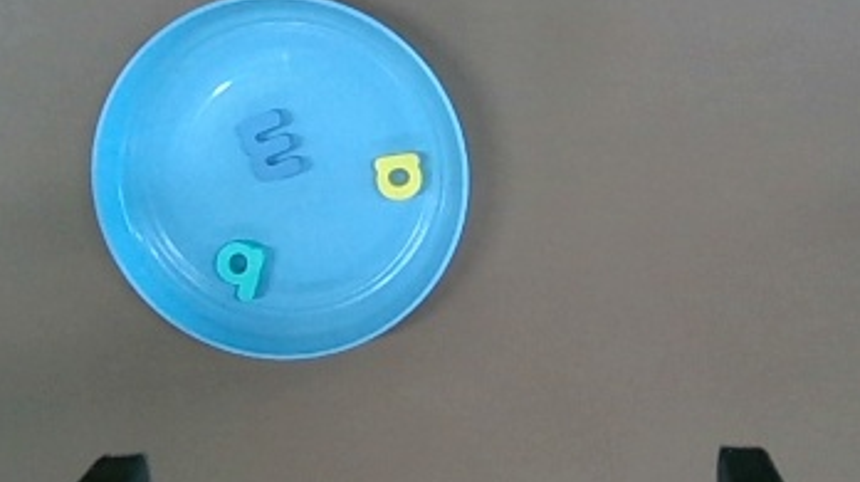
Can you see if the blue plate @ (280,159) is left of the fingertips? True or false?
True.
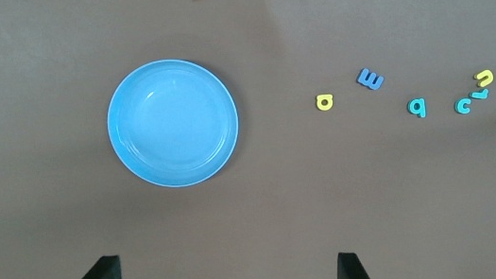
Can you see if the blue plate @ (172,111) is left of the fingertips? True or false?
True.
